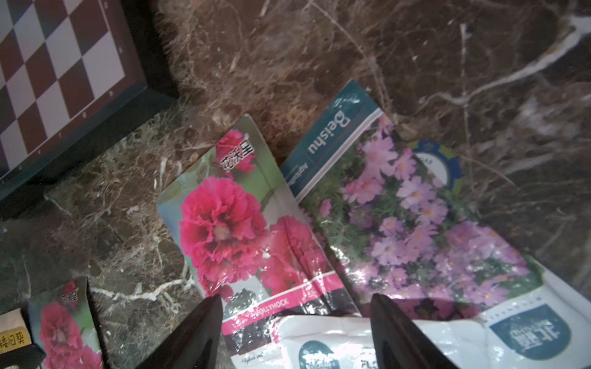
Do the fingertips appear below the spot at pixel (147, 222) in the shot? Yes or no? Yes.
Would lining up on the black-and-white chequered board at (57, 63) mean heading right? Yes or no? No.
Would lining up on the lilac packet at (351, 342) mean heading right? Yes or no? Yes.
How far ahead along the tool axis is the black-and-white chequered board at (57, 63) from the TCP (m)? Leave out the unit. 0.119
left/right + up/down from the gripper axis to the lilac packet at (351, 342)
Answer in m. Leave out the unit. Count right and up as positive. (0.036, -0.047)
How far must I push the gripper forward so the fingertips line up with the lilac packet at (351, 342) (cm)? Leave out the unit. 1.2
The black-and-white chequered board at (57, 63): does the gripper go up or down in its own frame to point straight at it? up
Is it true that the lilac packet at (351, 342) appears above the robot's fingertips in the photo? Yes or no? No.
